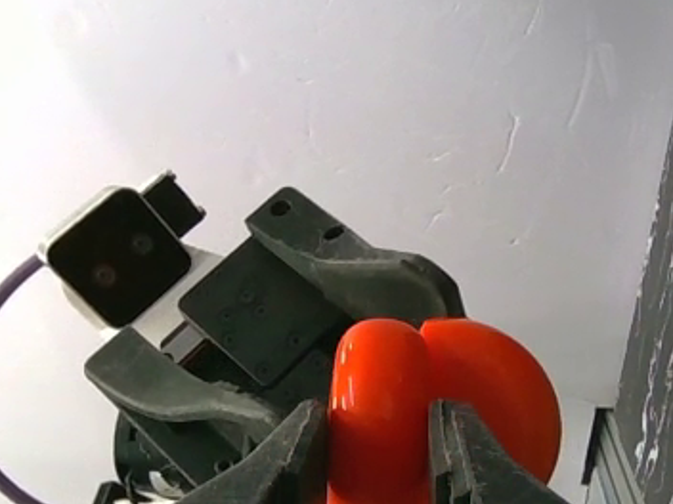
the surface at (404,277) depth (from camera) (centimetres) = 20.8
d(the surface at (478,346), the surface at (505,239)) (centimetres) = 60.7
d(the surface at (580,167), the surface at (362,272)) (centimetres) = 54.9
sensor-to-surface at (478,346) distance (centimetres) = 15.5
